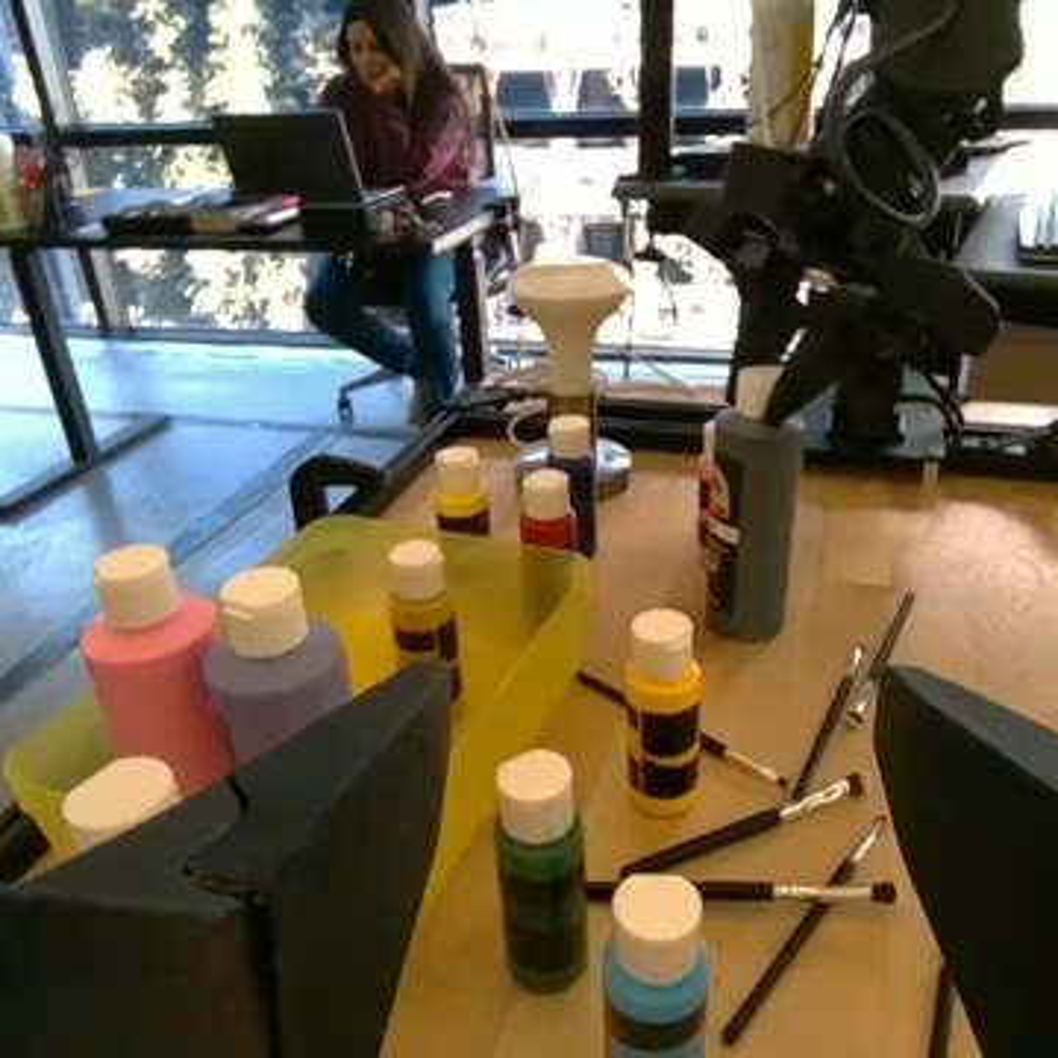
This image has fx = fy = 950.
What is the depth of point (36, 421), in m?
3.272
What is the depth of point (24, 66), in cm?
352.8
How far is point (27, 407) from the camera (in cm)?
333.5
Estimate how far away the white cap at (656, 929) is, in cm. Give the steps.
True size ≈ 3.1 cm
Endpoints: (656, 877), (656, 985)
Size in pixels = 985 - 877 = 108 px
Distance = focal length × true size / size in pixels = 950 × 3.1 / 108 = 27.3 cm
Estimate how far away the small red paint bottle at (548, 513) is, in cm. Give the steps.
True size ≈ 4.4 cm
Endpoints: (548, 471), (548, 545)
Size in pixels = 545 - 471 = 74 px
Distance = focal length × true size / size in pixels = 950 × 4.4 / 74 = 56.5 cm
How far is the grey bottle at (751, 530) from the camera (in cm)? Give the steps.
True size ≈ 16.2 cm
Endpoints: (744, 638), (764, 369)
Size in pixels = √((764 - 744)² + (638 - 369)²) = 270 px
Distance = focal length × true size / size in pixels = 950 × 16.2 / 270 = 57.0 cm
